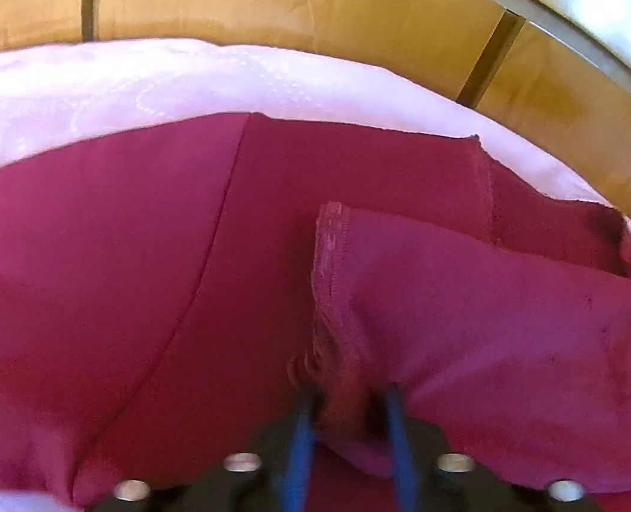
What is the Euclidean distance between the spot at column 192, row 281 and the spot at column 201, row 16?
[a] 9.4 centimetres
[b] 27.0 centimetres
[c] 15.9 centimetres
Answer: b
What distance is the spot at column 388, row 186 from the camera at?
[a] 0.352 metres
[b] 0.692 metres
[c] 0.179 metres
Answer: c
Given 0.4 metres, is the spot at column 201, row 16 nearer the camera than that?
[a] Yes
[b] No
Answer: a
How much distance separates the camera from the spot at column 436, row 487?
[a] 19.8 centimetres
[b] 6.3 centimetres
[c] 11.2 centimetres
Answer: b
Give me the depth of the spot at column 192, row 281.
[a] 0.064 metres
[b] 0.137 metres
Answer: b
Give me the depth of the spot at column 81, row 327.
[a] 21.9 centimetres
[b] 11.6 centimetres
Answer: b
